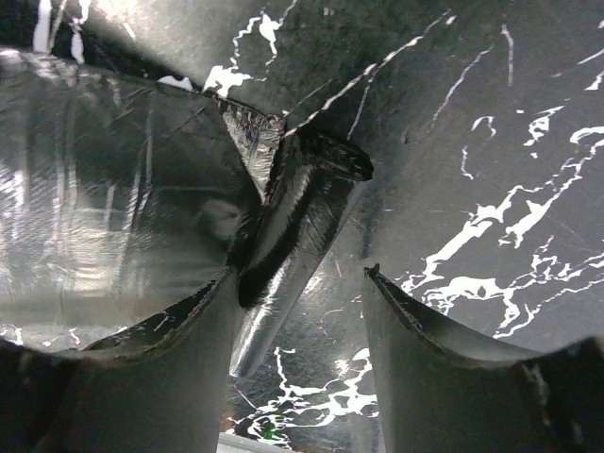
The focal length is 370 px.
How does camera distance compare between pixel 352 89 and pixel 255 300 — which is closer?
pixel 352 89

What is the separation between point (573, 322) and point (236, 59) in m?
0.189

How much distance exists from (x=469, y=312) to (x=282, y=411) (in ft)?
0.472

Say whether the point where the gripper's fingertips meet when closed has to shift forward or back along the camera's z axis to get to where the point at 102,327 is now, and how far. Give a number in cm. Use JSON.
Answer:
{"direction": "forward", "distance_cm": 3.5}

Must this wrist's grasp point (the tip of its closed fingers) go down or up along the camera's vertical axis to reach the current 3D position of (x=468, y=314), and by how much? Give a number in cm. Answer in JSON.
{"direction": "down", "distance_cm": 2.1}

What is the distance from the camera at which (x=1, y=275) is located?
155mm

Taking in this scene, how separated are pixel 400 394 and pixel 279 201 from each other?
7.0 cm

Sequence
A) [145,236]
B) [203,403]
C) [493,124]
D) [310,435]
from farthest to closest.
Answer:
[310,435]
[145,236]
[493,124]
[203,403]

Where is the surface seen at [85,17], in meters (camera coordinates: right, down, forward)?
(-0.062, -0.060, 0.102)

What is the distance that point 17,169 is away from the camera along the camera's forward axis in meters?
0.123

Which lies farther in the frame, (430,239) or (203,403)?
(430,239)

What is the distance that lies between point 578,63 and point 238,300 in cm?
13.3

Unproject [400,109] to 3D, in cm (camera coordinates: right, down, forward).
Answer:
(3.0, -3.8, 11.5)

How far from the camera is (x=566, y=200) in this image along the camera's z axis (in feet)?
0.436

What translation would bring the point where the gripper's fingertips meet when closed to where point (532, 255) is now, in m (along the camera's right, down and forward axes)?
(0.095, -0.009, 0.001)

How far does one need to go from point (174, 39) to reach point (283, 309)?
0.326 ft

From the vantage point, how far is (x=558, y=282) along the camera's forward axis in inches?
6.26

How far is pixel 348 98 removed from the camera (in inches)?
4.47

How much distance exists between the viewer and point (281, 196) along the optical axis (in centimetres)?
12.6

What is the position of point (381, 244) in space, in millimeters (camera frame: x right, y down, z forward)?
(31, 6, 150)

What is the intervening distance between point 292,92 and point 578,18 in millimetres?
79

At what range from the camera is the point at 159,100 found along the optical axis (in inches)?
4.48

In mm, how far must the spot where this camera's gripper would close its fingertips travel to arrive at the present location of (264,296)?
17

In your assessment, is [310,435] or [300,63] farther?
[310,435]

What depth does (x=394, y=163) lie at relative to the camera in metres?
0.127

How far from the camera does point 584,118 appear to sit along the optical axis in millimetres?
114

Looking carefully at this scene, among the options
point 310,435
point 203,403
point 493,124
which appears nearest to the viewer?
point 203,403
